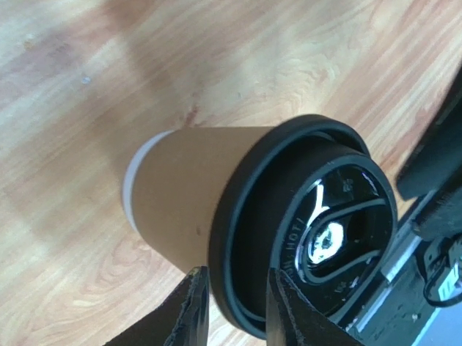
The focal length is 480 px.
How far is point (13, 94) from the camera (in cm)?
18.7
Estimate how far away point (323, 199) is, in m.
0.169
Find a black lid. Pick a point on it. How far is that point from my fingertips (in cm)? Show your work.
Where the fingertips would meet: at (237, 282), depth ≈ 14.9 cm
Black lid: at (306, 208), depth ≈ 16.4 cm
Forward = object depth - fingertip depth = 16.4 - 14.9 = 1.5 cm
Right of the fingertips ≈ 2.4 cm
Down from the fingertips ≈ -2.3 cm
Total distance = √(forward² + right² + down²) = √(1.5² + 2.4² + (-2.3)²) = 3.6 cm
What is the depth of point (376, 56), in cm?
34.4
